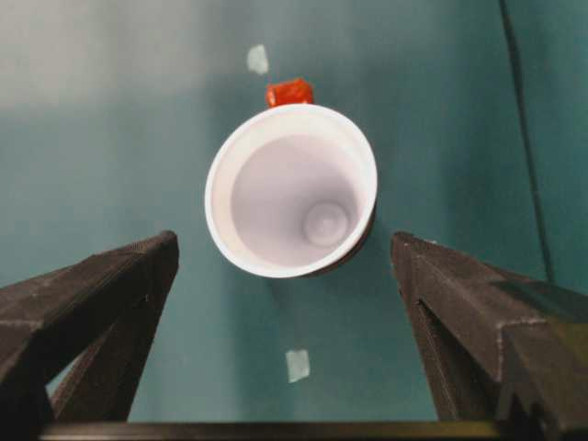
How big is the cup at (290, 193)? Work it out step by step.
Actual size ≈ 7.7 cm
Opposite edges: (290, 104), (290, 277)
Apparent size = 277 - 104 = 173 px
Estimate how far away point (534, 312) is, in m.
0.07
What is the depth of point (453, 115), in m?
0.33
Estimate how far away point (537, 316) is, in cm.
6.8
